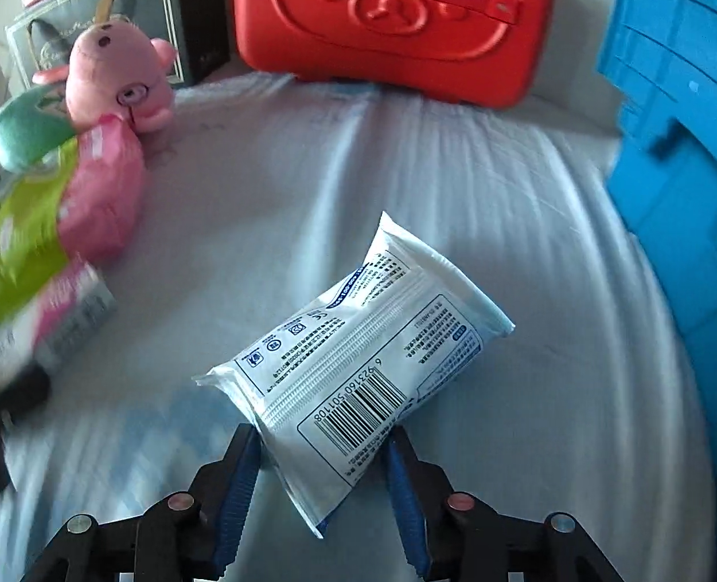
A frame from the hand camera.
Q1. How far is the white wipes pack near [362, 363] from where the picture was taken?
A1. About 11.7 cm from the camera.

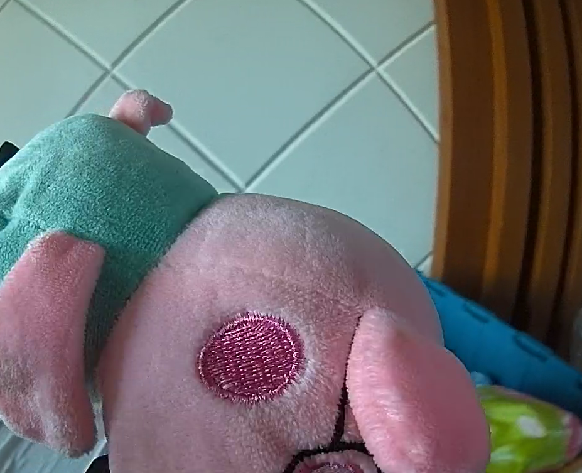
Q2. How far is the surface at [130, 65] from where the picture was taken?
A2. About 75.9 cm from the camera.

